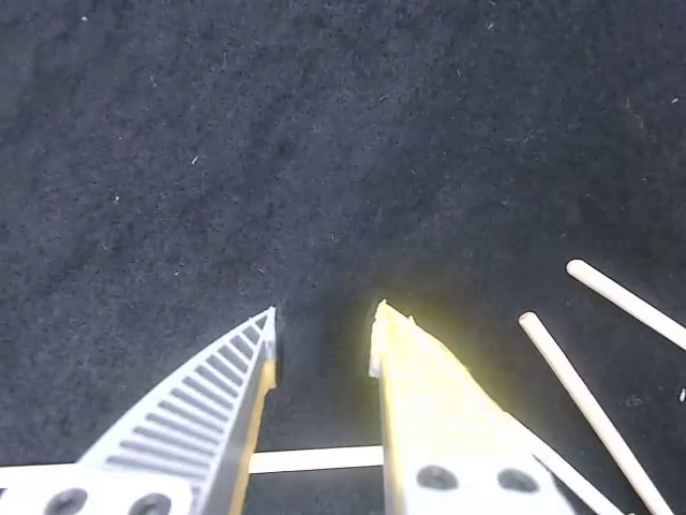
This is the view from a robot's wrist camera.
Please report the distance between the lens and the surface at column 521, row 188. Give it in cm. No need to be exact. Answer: The surface at column 521, row 188 lies at roughly 16 cm from the camera.
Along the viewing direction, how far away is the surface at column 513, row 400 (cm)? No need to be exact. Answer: In camera coordinates, the surface at column 513, row 400 has a depth of 16 cm.
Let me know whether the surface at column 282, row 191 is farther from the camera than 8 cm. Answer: yes
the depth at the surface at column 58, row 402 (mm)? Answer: From where the picture was taken, the surface at column 58, row 402 is about 154 mm away.
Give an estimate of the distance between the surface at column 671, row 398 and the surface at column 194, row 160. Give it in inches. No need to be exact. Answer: The surface at column 194, row 160 lies at a distance from the surface at column 671, row 398 of about 7 in.
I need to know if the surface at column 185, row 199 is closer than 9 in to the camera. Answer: yes
